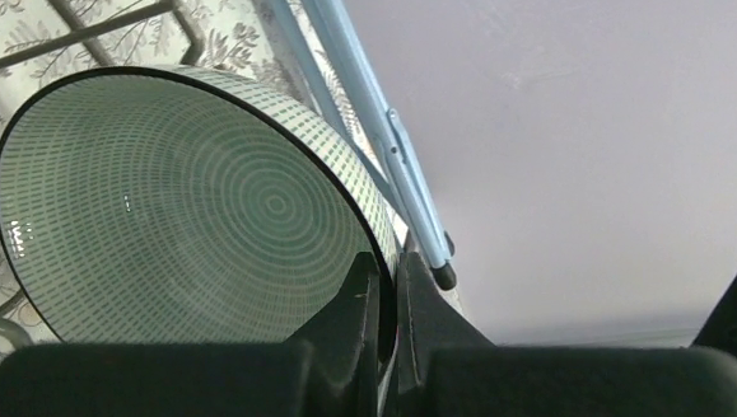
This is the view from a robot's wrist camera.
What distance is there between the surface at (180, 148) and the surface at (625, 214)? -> Around 26.1 in
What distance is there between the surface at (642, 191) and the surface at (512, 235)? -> Around 6.9 in
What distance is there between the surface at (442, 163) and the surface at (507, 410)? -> Around 26.8 in
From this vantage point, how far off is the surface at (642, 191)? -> Around 26.5 in
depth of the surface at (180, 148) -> Around 6.3 in
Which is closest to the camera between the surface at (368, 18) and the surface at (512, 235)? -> The surface at (368, 18)
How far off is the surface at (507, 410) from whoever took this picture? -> Around 1.3 in
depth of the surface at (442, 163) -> Around 27.6 in
